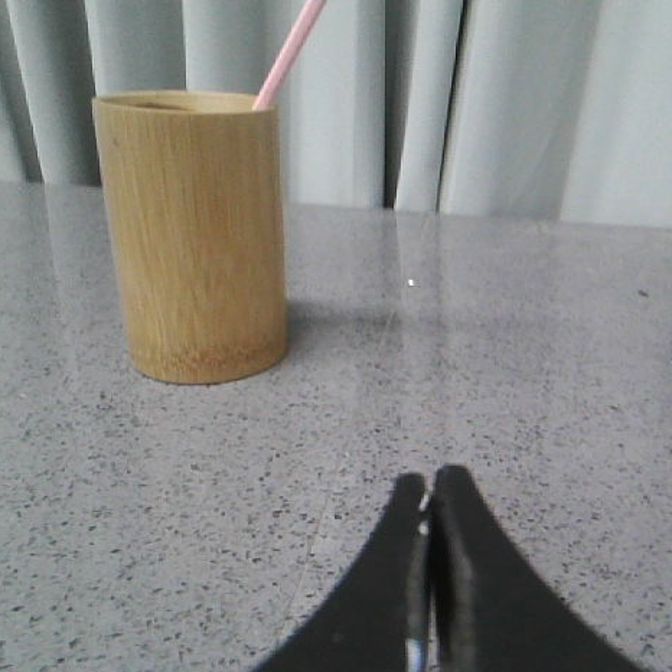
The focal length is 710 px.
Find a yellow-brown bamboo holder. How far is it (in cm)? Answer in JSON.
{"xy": [188, 157], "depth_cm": 29.8}
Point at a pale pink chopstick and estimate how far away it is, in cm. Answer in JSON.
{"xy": [296, 32], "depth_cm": 31.5}
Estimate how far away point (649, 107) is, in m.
0.65
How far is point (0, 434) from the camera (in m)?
0.30
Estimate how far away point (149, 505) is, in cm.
26.2
